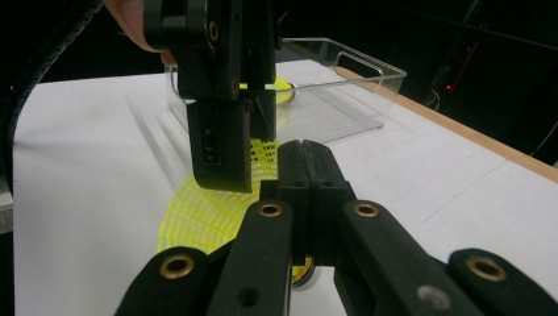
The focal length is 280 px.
Input: how far past point (55, 260) is point (100, 87), depth-wise
Report lengths in cm. Number only.
Output: 19.3
Input: How far does the camera sit from point (338, 77)? Report lengths in cm. Number only.
Output: 43.8
Input: Point (441, 144) — depth? Report lengths in cm. Number only.
Output: 37.3
Input: Out of point (327, 32) and point (344, 281), which one is the farther away?
Output: point (327, 32)
Input: Tell me the distance between the camera and point (433, 129). Report lengths in cm. Number only.
Output: 40.4
Input: Please estimate how far point (338, 77) lies from point (55, 260). Report lengths in cm. Number only.
Output: 40.0
